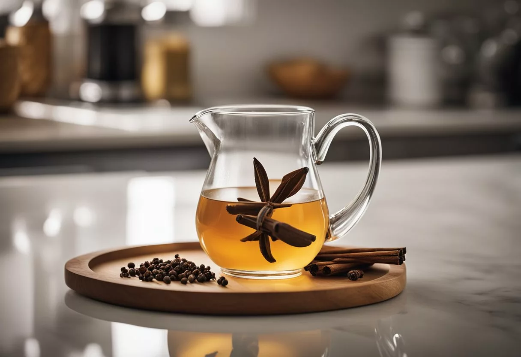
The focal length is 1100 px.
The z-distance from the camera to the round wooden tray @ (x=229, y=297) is 770 mm.
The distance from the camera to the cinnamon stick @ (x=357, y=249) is 878 mm.
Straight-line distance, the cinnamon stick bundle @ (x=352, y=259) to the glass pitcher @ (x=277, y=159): 98 mm.
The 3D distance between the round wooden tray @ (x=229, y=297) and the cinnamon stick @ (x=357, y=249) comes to 148 mm.
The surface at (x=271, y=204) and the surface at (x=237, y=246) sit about 40 mm from each other.
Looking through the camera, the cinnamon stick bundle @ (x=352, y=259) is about 862 mm away.
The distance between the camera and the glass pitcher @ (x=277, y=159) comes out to 852 mm.
